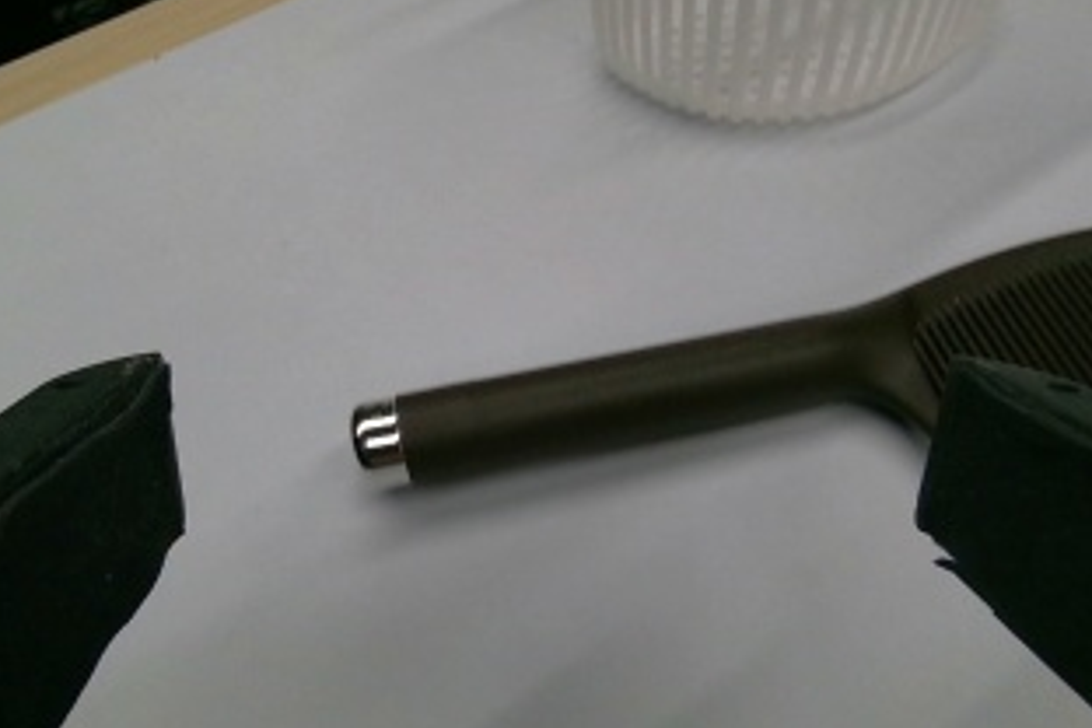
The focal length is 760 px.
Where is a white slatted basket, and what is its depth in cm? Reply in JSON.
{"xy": [785, 29], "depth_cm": 18.8}
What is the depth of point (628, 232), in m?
0.197
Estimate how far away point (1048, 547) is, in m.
0.075
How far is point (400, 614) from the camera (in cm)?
14.5
